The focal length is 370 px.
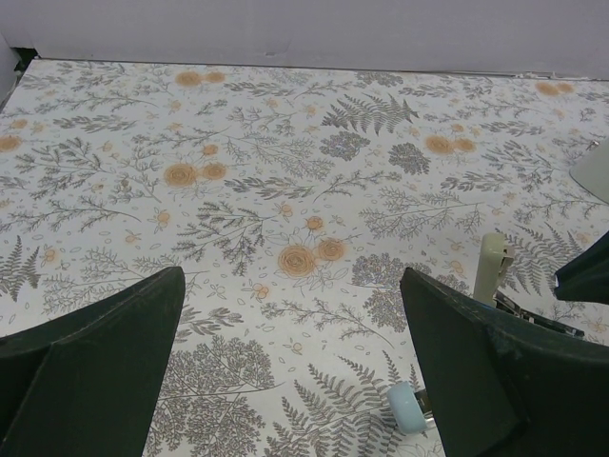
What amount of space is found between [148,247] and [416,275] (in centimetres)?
32.5

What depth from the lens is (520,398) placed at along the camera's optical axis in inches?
2.86

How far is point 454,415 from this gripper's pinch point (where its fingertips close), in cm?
7.3

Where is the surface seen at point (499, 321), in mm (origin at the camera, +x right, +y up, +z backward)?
(50, -22, -91)

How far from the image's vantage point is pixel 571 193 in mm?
500

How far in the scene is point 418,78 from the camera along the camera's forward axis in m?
0.629

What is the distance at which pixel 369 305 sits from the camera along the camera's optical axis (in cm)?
37.8

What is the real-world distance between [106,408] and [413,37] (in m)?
0.695

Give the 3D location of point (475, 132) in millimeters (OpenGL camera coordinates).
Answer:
(268, 149, -557)

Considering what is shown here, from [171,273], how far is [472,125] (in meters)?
0.564

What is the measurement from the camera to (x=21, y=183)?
42.7 cm

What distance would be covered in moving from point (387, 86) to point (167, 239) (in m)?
0.430

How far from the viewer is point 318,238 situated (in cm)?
42.0

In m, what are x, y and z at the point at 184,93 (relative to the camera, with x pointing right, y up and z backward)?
(-0.167, 0.204, -0.549)

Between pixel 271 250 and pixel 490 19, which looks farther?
pixel 490 19

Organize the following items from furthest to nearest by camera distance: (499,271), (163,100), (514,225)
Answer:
(163,100), (514,225), (499,271)

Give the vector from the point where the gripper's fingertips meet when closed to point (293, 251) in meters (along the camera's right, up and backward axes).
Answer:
(-0.002, -0.004, -0.257)

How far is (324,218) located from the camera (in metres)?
0.436

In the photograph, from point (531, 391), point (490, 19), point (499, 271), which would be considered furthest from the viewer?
point (490, 19)

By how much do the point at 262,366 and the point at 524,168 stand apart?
1.476 ft

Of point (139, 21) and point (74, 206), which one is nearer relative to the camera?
point (74, 206)

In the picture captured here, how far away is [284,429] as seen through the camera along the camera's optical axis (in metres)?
0.306

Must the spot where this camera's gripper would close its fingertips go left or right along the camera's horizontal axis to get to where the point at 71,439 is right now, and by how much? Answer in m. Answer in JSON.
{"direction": "left", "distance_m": 0.046}

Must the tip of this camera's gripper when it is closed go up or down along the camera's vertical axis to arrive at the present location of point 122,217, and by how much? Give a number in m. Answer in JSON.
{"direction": "up", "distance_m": 0.034}

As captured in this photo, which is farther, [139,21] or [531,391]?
[139,21]

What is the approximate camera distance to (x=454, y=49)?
64.8 centimetres

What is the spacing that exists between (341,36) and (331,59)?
4.1 cm
